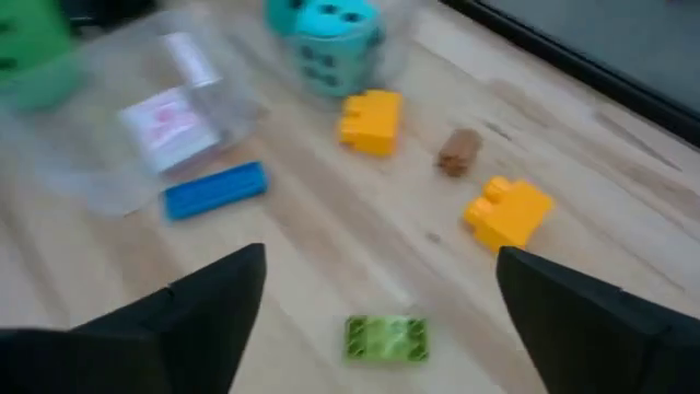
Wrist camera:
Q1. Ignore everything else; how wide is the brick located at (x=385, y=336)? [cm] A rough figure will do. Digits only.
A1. 3

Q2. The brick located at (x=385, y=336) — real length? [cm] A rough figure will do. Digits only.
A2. 6

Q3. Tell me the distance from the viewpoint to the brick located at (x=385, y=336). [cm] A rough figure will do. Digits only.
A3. 27

